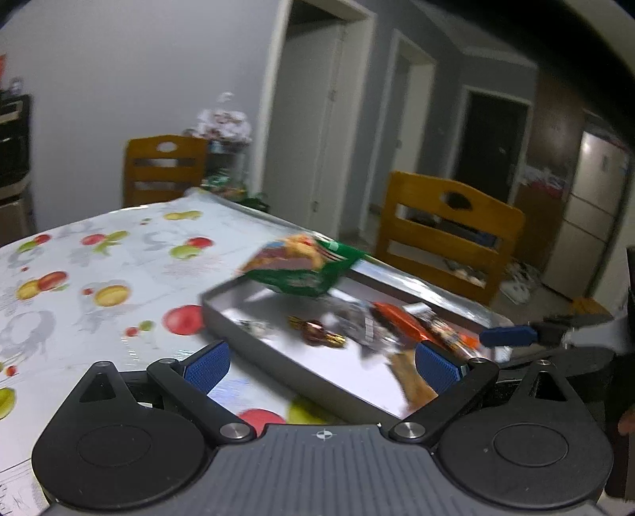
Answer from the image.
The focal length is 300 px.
**Question:** How far is point (x=291, y=121) beyond point (x=96, y=161) as seen from the camera in meters?
**Answer:** ~1.53 metres

**Question:** How far back from the lens is point (x=253, y=144) in meters?
**Answer:** ~1.67 metres

**Question:** How far does point (x=333, y=119) lie from the point of view of this shot in meters?
**Answer:** ~2.35 metres

**Question:** What's the camera's distance to point (x=307, y=249) in meters?
**Answer:** ~0.31 metres

